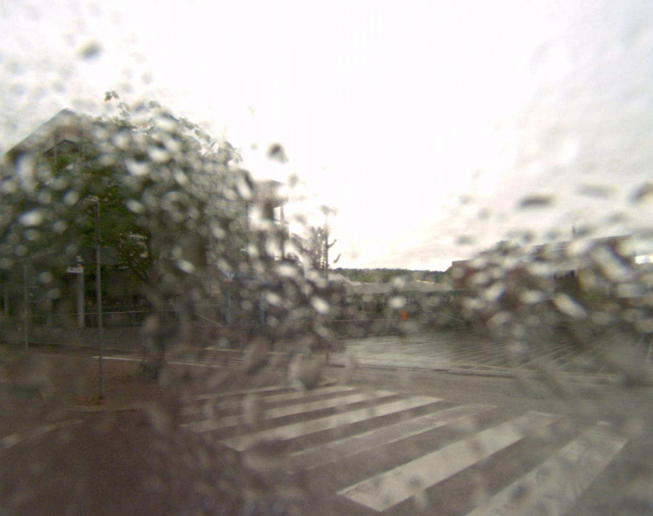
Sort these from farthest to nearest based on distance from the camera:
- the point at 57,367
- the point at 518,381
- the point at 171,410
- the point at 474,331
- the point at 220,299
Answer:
the point at 474,331 > the point at 220,299 > the point at 518,381 > the point at 57,367 > the point at 171,410

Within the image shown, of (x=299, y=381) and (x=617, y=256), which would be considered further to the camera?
(x=617, y=256)

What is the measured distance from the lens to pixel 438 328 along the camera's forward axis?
1839 inches

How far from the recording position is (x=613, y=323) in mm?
62229

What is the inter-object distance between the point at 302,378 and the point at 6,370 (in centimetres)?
860

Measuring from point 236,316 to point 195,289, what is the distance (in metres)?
10.6

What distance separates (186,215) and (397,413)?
565cm

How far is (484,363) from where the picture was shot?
19.3 metres

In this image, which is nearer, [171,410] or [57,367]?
[171,410]

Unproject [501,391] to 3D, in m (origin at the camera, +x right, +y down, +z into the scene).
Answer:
(4.52, 3.58, 12.08)

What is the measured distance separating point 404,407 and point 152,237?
21.7 ft

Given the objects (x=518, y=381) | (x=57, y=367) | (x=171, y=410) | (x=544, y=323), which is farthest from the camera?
(x=544, y=323)

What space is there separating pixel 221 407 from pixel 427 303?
52781mm

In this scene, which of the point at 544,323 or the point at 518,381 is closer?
the point at 518,381

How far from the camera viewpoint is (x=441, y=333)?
145 ft

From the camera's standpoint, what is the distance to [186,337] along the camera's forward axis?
835 inches

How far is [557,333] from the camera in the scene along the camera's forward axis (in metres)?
65.3

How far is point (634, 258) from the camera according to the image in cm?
7812

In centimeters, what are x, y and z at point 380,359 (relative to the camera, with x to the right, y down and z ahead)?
(221, 449, 1938)

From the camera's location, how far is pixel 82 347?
20.2 metres

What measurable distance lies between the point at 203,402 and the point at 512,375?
11.7 m

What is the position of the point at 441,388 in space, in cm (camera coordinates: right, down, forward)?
(309, 365, 1241)

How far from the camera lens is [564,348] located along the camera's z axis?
2532 inches
